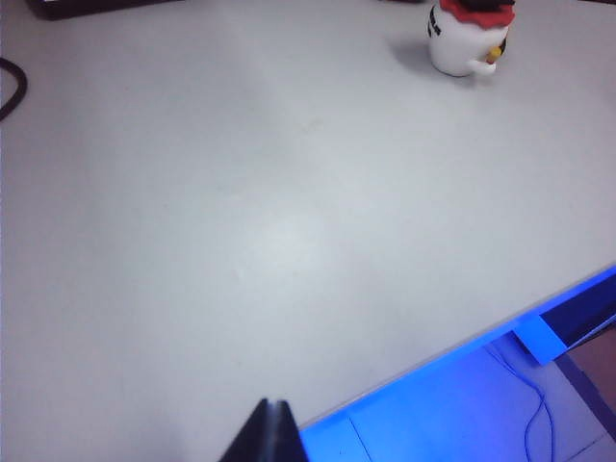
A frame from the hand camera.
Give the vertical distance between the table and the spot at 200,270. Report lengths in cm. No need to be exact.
0

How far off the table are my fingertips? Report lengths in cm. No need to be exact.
7

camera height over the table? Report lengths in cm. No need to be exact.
17

